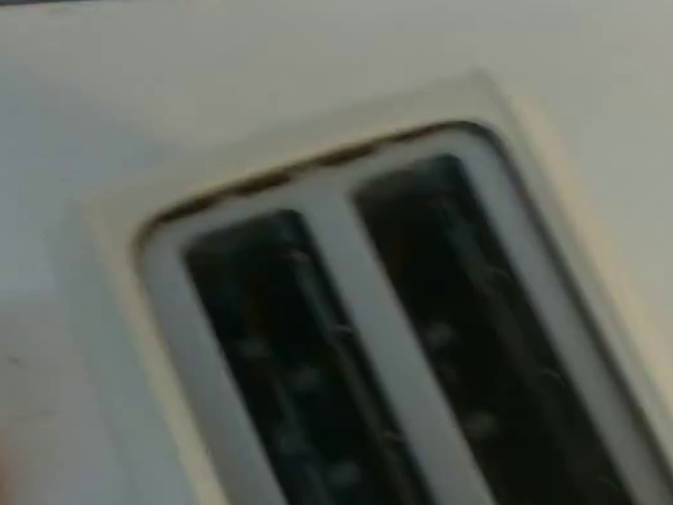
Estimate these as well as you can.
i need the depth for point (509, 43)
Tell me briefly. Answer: The camera is separated from point (509, 43) by 57.0 centimetres.
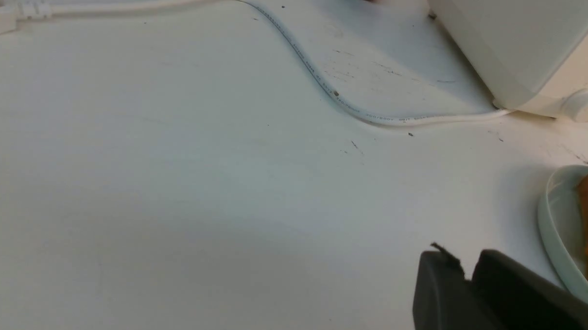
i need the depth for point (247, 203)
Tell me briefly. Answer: The camera is separated from point (247, 203) by 24.2 centimetres.
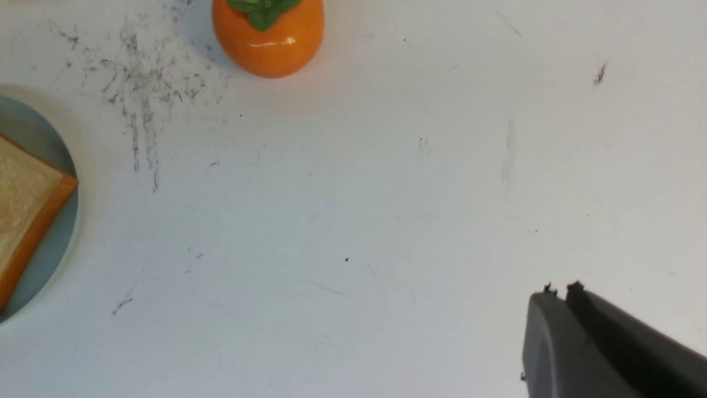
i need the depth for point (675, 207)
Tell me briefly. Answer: The camera is separated from point (675, 207) by 38.3 centimetres.
